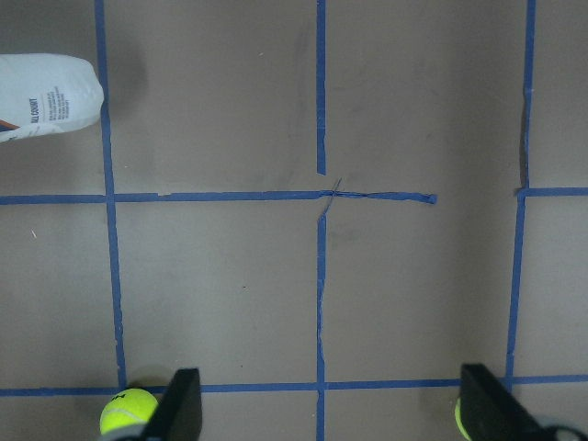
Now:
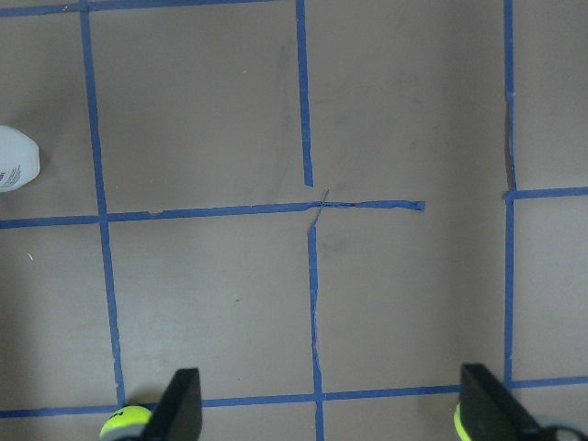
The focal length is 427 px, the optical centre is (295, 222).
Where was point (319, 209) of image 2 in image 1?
[330, 198]
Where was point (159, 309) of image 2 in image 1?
[164, 292]
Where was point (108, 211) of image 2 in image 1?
[116, 191]
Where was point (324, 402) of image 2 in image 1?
[326, 392]
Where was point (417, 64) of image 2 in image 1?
[437, 55]
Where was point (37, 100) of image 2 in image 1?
hidden
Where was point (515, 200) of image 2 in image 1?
[527, 198]
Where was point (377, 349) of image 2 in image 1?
[381, 341]
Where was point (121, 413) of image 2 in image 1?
[123, 396]
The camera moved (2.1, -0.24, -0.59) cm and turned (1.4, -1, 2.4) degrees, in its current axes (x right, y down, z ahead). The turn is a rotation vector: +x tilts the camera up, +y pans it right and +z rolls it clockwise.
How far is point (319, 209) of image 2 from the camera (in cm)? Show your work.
In image 1: (330, 198)
Lens distortion: small
Without the rotation = (330, 198) rotated by (-1.4, 1, -2.4) degrees = (337, 207)
Shift in x = 337 - 319 = 18 px
Pixels from centre = 337 - 295 = 42 px
Depth = (focal length * move right - pixels from centre * move ahead) / shift = (427 * 2.1 - 42 * (-0.59)) / 18 = (896.7 - (-24.78)) / 18 = 921.48 / 18 = 51.2 cm
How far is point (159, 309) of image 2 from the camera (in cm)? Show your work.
In image 1: (164, 292)
Lens distortion: small
Without the rotation = (164, 292) rotated by (-1.4, 1, -2.4) degrees = (175, 308)
Shift in x = 175 - 159 = 16 px
Pixels from centre = 175 - 295 = -120 px
Depth = (focal length * move right - pixels from centre * move ahead) / shift = (427 * 2.1 - (-120) * (-0.59)) / 16 = (896.7 - 70.8) / 16 = 825.9 / 16 = 51.6 cm
